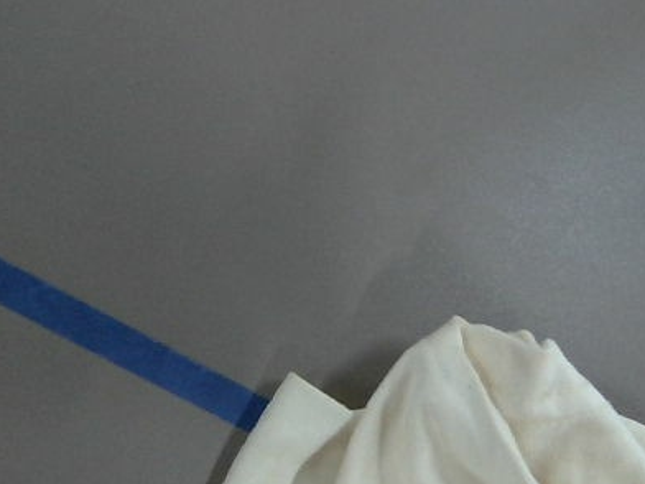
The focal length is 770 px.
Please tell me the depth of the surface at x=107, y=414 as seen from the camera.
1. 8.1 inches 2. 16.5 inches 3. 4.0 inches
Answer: 1. 8.1 inches
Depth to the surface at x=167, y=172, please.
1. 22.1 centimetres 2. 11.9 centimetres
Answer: 1. 22.1 centimetres
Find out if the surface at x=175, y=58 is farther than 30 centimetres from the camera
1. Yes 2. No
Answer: 2. No
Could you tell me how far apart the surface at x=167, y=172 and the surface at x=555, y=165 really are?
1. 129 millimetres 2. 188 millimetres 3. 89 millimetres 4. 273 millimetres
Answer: 1. 129 millimetres
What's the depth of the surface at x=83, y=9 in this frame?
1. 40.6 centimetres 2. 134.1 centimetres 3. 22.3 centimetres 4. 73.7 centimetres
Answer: 3. 22.3 centimetres
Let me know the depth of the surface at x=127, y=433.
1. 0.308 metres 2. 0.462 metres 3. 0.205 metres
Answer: 3. 0.205 metres
